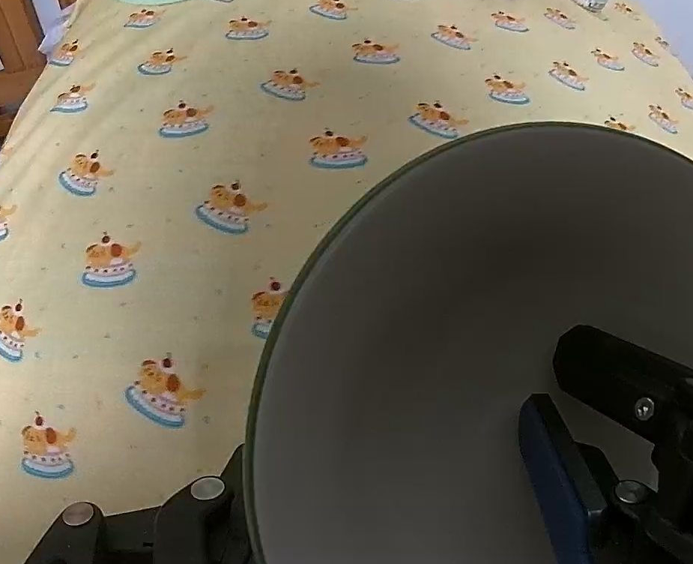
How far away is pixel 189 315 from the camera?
0.25 metres

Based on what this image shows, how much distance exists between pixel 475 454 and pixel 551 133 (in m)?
0.08

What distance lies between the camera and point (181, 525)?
71 mm

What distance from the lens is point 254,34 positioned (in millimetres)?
353

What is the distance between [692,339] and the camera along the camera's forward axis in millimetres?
92

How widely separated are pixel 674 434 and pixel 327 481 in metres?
0.07

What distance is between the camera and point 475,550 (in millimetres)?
97

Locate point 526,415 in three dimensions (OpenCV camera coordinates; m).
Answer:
(0.044, 0.034, 0.106)

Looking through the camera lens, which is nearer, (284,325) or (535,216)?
(284,325)

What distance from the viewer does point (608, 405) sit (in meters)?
0.09

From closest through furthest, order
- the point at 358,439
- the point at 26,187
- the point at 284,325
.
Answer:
the point at 284,325, the point at 358,439, the point at 26,187

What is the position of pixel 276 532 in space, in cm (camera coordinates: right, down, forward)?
(-1.3, 4.1, 6.7)

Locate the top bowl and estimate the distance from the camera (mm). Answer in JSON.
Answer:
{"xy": [487, 326], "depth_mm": 106}

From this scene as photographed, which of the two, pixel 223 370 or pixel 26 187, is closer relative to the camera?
pixel 223 370

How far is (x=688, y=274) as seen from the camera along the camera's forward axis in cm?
8.9

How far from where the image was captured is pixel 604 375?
0.09 m

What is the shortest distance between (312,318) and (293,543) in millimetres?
39

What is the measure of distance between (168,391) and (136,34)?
0.32m
